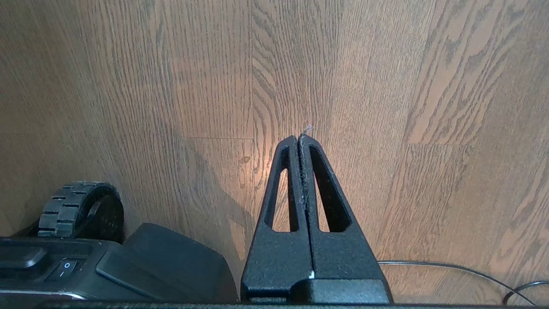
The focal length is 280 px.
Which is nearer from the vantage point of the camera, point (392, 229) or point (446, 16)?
point (446, 16)

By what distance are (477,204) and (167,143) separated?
22.21 inches

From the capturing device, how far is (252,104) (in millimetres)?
433

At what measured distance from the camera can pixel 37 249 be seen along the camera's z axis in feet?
1.066

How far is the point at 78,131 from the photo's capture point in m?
0.463

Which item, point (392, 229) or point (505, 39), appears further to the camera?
point (392, 229)

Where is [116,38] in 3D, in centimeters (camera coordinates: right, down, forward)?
(-22.9, -17.0, 39.7)

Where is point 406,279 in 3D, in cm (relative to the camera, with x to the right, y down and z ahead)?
(27.5, 25.9, 57.8)

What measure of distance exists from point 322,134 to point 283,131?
0.064 metres

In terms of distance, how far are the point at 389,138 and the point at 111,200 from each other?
0.478 metres

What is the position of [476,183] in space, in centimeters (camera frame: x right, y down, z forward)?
(35.4, 4.8, 48.4)

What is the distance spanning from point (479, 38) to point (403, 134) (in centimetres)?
16.3

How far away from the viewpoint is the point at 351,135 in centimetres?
44.7

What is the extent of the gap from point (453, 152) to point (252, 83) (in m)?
0.349

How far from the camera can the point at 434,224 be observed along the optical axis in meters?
0.518

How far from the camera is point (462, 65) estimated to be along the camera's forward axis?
39.8 cm

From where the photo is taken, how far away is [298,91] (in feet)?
1.378

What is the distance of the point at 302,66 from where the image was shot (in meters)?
0.405

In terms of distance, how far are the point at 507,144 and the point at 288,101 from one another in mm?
369

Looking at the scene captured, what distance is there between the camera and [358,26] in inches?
14.93

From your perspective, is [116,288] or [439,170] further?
[439,170]
